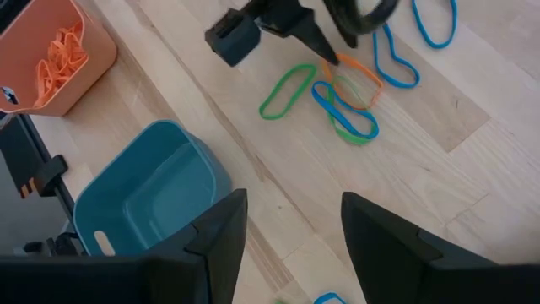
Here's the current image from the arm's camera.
The separation between the fingertips and the orange basket seen at x=47, y=15 measures 17.1in.
The separation between the fingertips and the blue basket seen at x=164, y=181 measures 10.0in.
